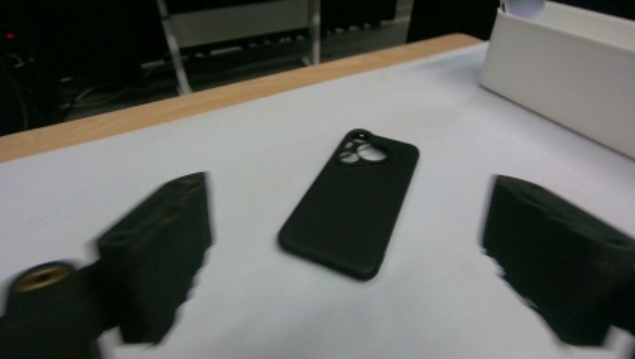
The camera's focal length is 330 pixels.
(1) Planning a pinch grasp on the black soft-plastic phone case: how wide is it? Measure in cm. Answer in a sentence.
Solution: To fit around the black soft-plastic phone case, the fingers should spread 7.4 cm.
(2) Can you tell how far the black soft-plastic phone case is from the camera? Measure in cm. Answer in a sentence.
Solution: In this image, the depth of the black soft-plastic phone case is roughly 24.5 cm.
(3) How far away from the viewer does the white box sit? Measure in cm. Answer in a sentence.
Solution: From the viewpoint of this photo, the white box is 34.8 cm away.
